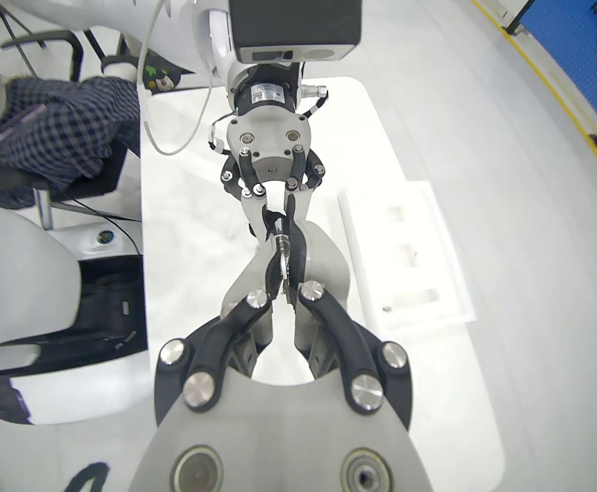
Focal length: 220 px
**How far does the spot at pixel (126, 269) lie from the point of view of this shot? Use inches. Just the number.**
28.5

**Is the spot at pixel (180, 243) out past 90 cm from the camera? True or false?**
false

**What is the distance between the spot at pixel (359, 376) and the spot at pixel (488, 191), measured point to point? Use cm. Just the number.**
174.2

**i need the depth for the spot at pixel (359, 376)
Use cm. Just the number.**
5.9

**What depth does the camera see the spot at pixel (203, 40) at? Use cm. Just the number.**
23.2

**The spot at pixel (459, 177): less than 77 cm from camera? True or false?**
false

